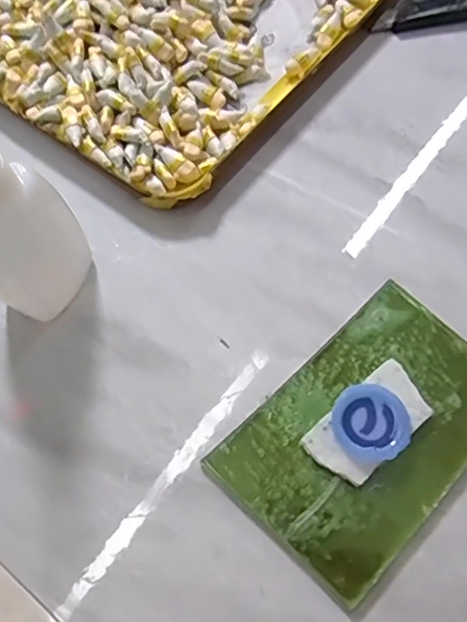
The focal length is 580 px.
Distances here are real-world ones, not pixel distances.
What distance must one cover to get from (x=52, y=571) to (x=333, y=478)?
10.6 cm

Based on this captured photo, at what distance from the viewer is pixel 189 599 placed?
0.199 m

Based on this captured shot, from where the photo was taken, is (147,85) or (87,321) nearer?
(87,321)

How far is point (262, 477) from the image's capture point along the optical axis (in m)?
0.215

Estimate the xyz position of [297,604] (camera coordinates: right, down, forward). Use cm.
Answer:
(2.1, 10.0, 20.1)

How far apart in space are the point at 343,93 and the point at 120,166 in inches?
4.47

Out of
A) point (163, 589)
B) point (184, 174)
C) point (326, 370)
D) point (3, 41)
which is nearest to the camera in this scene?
point (163, 589)

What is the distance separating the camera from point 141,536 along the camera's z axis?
0.207 metres

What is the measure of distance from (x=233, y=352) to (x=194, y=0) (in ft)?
0.586

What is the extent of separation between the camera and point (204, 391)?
0.230 meters

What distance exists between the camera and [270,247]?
25.5 centimetres

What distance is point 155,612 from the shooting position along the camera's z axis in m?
0.197

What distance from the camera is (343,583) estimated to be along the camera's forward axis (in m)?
0.201

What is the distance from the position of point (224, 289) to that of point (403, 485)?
3.97 inches

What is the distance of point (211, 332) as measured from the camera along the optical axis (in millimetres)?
239

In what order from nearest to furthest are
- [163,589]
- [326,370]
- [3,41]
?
[163,589] < [326,370] < [3,41]

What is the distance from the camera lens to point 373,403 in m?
0.221

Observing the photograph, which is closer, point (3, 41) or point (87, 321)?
point (87, 321)

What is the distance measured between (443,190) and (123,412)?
0.548ft

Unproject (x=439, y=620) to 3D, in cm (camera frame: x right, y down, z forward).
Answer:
(6.7, 10.2, 20.0)

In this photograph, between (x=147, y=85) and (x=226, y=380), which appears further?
(x=147, y=85)

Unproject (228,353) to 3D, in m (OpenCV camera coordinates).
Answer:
(-0.003, 0.017, 0.236)

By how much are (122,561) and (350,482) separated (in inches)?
3.38
